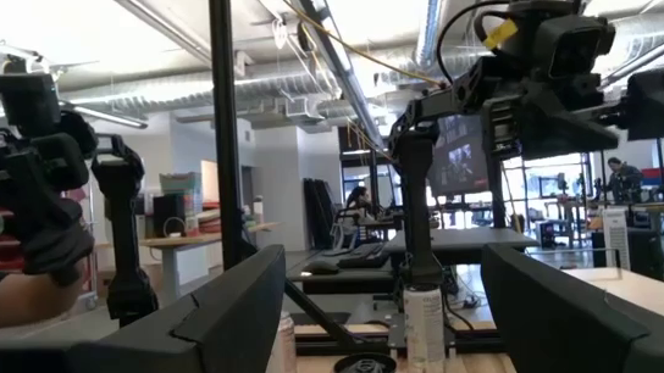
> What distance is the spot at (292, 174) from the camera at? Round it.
Approximately 5.8 metres.
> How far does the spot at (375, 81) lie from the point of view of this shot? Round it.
Approximately 5.1 metres.
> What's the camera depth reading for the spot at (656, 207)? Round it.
Approximately 4.0 metres.
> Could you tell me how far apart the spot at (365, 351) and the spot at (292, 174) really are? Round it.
Approximately 5.1 metres.
